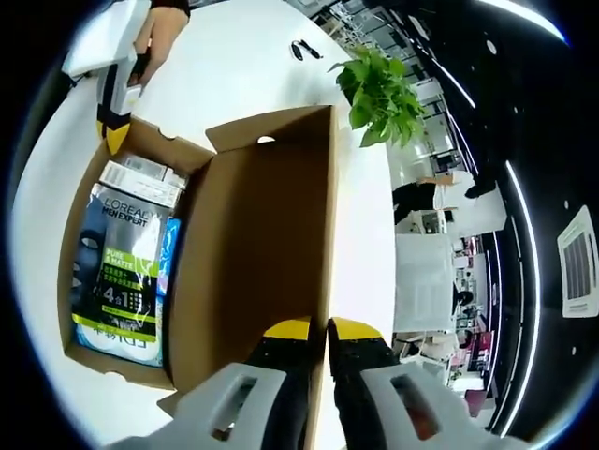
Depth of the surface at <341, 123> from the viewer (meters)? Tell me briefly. Looks like 0.576 m.
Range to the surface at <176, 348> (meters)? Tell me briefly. Depth: 0.145 m.
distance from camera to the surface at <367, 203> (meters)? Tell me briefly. Somewhere near 0.692 m.
